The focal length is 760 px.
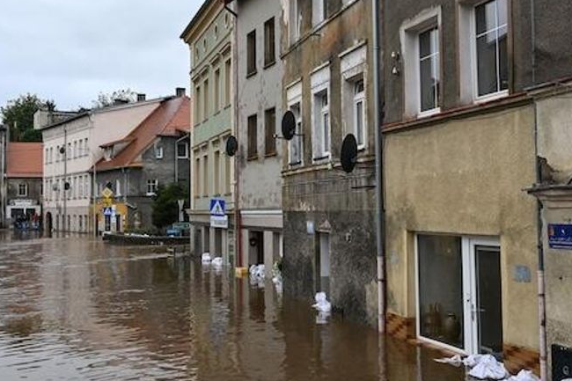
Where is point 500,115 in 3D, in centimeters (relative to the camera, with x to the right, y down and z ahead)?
(270, -94, 955)

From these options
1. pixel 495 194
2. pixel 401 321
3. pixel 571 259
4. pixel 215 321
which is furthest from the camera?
pixel 215 321

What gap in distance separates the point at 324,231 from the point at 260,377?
640cm

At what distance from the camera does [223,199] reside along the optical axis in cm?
2649

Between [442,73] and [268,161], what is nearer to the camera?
[442,73]

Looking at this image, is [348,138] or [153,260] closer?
[348,138]

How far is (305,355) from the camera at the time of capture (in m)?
11.6

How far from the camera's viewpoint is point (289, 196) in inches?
719

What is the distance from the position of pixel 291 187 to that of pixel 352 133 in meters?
3.79

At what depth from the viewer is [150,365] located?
1108 cm

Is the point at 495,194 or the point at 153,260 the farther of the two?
the point at 153,260

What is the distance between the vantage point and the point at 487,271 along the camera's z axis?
405 inches

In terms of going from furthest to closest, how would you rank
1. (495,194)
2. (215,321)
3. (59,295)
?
(59,295)
(215,321)
(495,194)

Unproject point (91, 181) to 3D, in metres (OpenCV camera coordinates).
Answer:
(-16.97, -0.77, 66.23)

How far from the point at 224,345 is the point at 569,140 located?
6.81 m

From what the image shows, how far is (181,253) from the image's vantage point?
37.5m

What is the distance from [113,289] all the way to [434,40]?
13934 millimetres

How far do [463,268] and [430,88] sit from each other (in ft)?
9.70

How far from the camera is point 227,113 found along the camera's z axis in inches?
1106

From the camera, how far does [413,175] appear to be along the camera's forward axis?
11.9 meters

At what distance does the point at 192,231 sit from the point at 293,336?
71.3 ft

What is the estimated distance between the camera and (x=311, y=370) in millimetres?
10442

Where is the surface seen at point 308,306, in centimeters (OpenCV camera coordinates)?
(49, 254, 1669)
